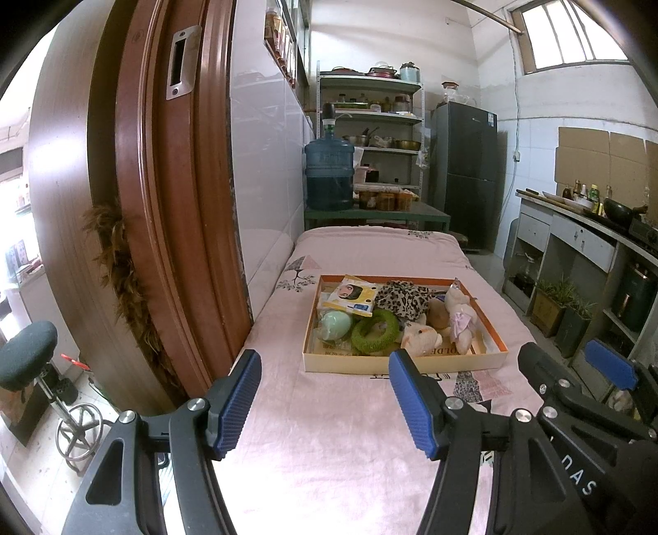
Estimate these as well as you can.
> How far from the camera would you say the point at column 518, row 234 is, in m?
Approx. 1.316 m
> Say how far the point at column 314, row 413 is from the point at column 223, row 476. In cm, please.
Approx. 12.8 cm
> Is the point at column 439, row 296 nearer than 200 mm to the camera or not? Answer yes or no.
No
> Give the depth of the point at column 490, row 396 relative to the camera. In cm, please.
Approx. 26.2 cm
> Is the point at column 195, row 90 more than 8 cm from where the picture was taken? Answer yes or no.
Yes
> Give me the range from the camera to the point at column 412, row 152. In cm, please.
Approx. 201.4 cm
